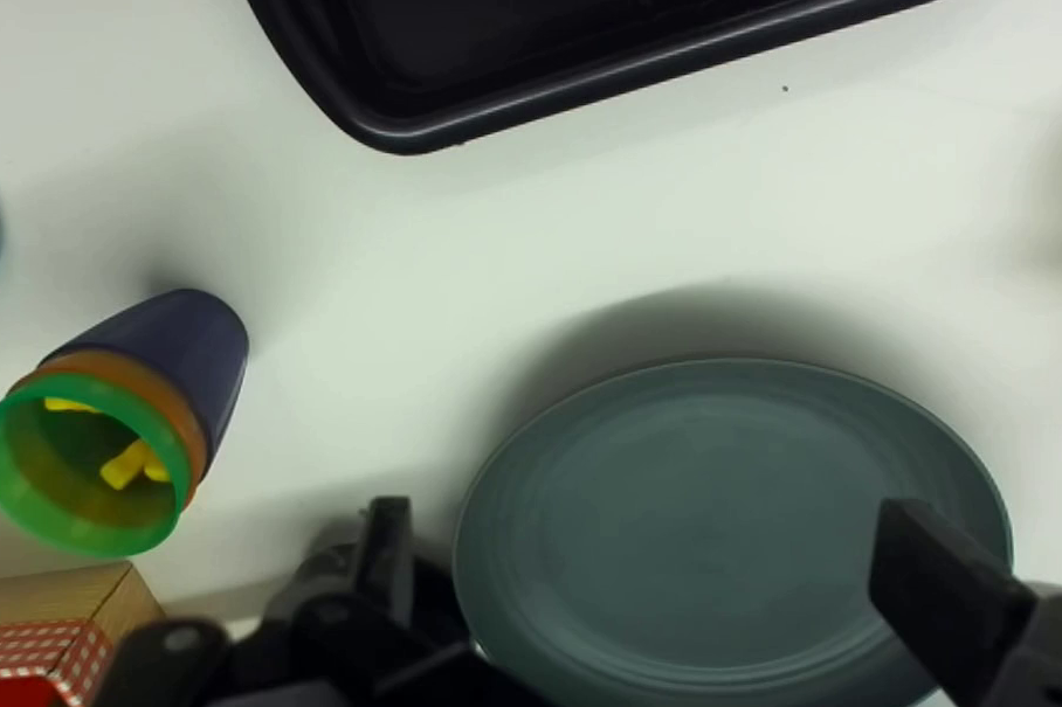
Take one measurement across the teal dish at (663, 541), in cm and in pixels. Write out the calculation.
Actual span ~ 24.2 cm
Opposite edges: (454, 546), (1010, 532)
Span in pixels = sqrt((1010 - 454)**2 + (546 - 532)**2) = 556 px
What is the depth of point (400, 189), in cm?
35.6
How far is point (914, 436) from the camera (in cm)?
35.9
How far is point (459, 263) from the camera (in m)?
0.371
